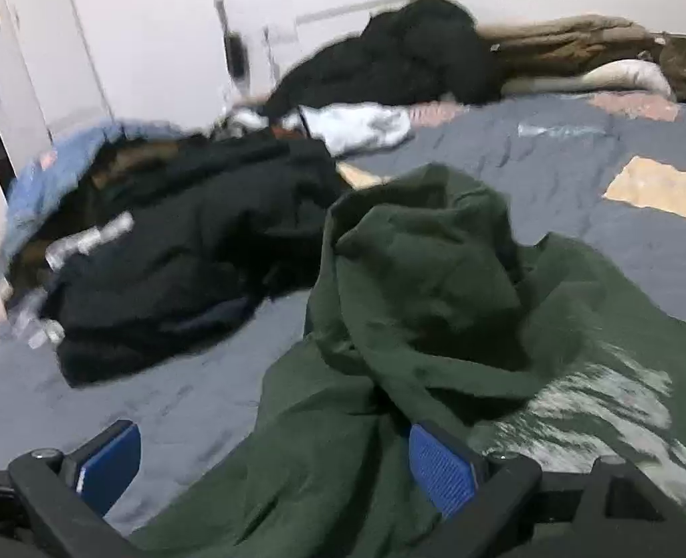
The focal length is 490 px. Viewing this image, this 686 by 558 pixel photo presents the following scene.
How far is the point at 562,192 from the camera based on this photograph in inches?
24.74

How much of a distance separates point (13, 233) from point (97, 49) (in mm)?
1513

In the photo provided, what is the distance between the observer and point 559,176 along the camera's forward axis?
26.67 inches

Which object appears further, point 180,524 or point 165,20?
point 165,20

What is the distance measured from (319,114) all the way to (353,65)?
408mm

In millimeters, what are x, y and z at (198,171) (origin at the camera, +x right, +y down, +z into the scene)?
(-168, -129, 564)

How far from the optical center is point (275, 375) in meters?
0.339

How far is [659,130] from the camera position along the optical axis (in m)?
0.792

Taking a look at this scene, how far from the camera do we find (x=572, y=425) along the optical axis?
8.89 inches

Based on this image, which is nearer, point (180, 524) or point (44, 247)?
point (180, 524)

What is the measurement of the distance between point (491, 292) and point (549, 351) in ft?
0.182

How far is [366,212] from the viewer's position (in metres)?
0.344

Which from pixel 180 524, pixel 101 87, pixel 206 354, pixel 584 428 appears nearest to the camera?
pixel 584 428

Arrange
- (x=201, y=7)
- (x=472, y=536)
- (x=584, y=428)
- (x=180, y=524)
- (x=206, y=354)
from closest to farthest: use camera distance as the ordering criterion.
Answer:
(x=472, y=536) < (x=584, y=428) < (x=180, y=524) < (x=206, y=354) < (x=201, y=7)

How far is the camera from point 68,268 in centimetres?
50.6

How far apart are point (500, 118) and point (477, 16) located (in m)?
0.639

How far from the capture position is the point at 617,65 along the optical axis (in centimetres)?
107.5

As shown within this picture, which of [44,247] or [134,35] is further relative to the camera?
[134,35]

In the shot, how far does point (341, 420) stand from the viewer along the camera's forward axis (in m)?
0.281

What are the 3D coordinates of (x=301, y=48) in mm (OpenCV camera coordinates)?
(-128, -841, 1679)

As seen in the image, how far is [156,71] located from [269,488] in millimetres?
2160

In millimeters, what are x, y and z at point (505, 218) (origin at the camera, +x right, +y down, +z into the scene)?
(116, -44, 341)

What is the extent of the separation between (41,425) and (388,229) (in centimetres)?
35.9
